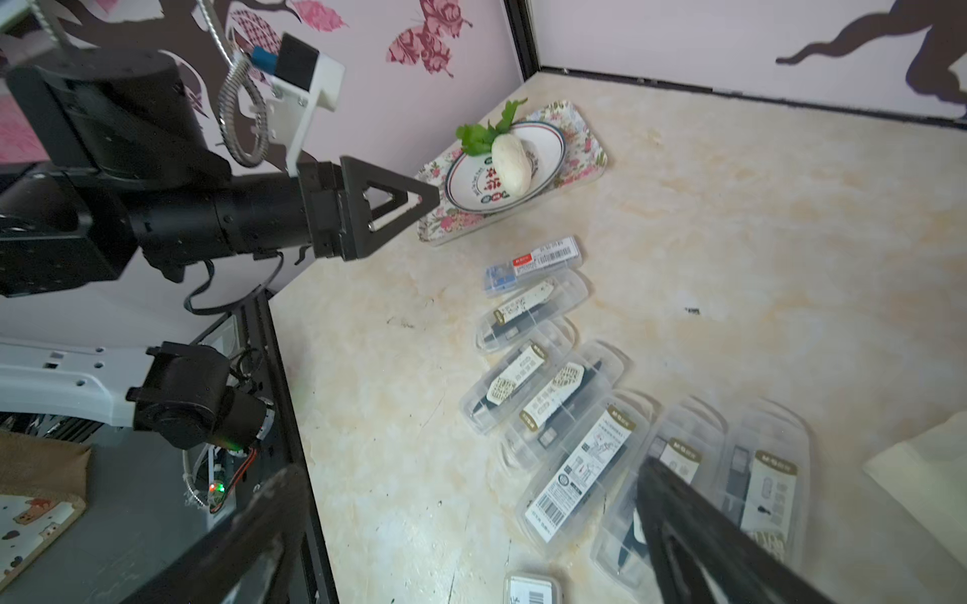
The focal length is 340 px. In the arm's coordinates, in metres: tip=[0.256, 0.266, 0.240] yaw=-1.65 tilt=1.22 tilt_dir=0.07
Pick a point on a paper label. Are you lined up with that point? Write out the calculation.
Paper label: at (552, 506)
Spot straight below the gripper: (583, 566)
Offset right in the image ≈ -0.015 m
Offset up in the image ≈ 0.034 m
Image right, in the arm's axes = (cos(yaw), sin(yaw)) = (cos(-1.65), sin(-1.65)) = (-0.079, -0.997)
Image up, in the arm's axes = (-sin(yaw), cos(yaw)) = (0.997, -0.079)
Move = offset right * image right + offset up * image up = -0.015 * (-0.079, -0.997) + 0.034 * (0.997, -0.079) = (0.035, 0.012) m
Target = tip + move = (0.256, 0.266) + (0.035, 0.012) = (0.291, 0.278) m
Distance to move = sqrt(0.035^2 + 0.012^2) = 0.037 m
Lined up (within 0.02 m)? 0.037 >= 0.02, so no
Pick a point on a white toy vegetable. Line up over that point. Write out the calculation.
White toy vegetable: at (511, 164)
Spot straight below the gripper: (583, 566)
Offset right in the image ≈ -0.005 m
Offset up in the image ≈ 0.416 m
Image right, in the arm's axes = (cos(yaw), sin(yaw)) = (cos(-1.65), sin(-1.65)) = (-0.079, -0.997)
Image up, in the arm's axes = (-sin(yaw), cos(yaw)) = (0.997, -0.079)
Move = offset right * image right + offset up * image up = -0.005 * (-0.079, -0.997) + 0.416 * (0.997, -0.079) = (0.415, -0.028) m
Target = tip + move = (0.256, 0.266) + (0.415, -0.028) = (0.671, 0.238) m
Distance to move = sqrt(0.415^2 + (-0.028)^2) = 0.416 m
Lined up to begin with (within 0.02 m)? 0.416 >= 0.02, so no
